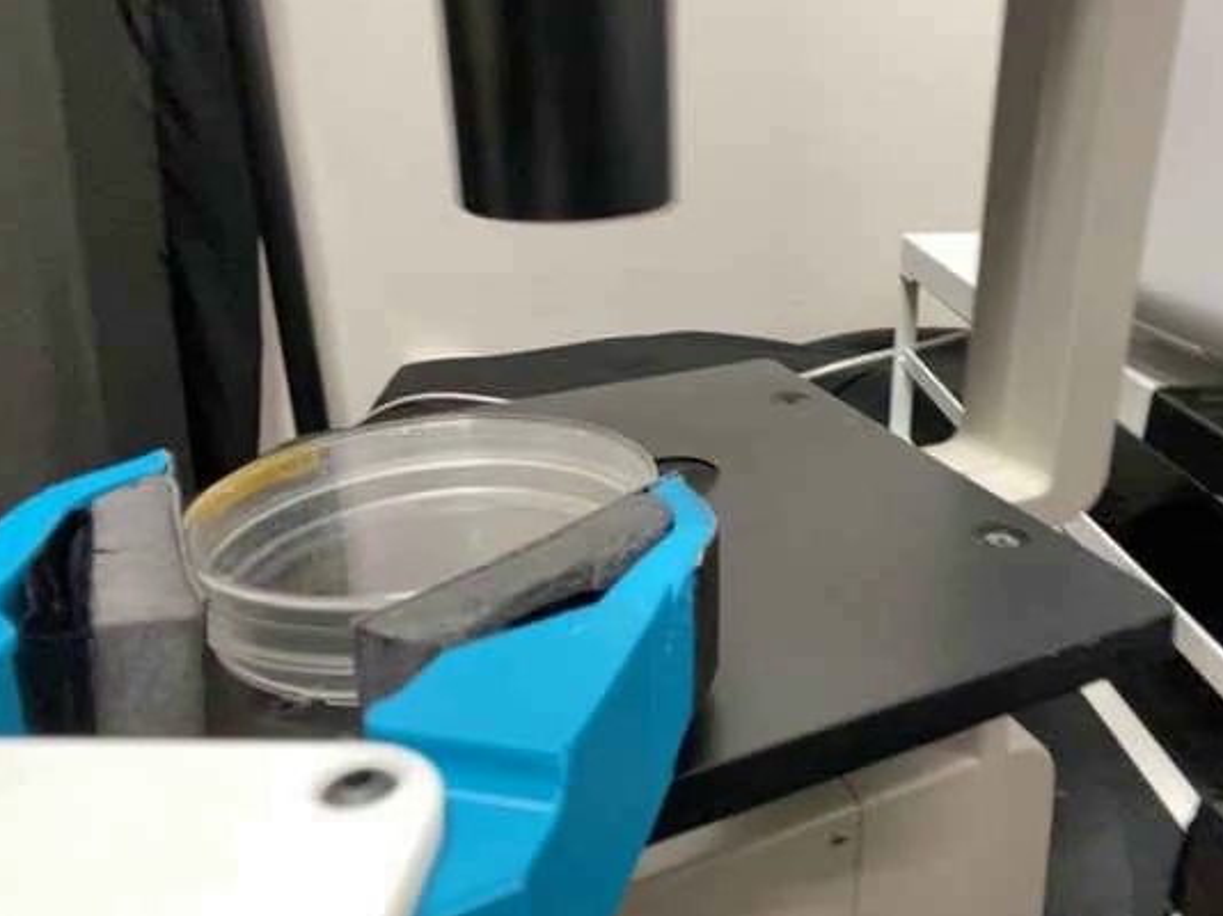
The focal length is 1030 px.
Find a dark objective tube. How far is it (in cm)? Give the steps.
Pixel: (555, 51)
Opposite edges: (447, 47), (667, 44)
Apparent size = √((667 − 447)² + (47 − 44)²) = 220 px
True size ≈ 4.0 cm
Distance = focal length × true size / apparent size = 1030 × 4.0 / 220 = 18.7 cm
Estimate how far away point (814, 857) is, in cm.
23.9
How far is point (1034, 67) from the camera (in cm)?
26.5
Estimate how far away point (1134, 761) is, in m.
0.44
